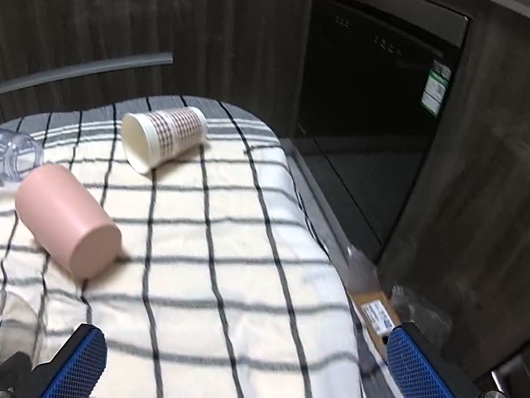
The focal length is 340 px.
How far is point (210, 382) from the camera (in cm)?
23.0
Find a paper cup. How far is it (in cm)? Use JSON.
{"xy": [153, 137], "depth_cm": 36.1}
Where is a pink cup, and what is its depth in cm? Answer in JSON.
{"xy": [68, 221], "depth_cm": 26.1}
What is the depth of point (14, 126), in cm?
49.3
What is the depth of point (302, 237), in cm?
34.0
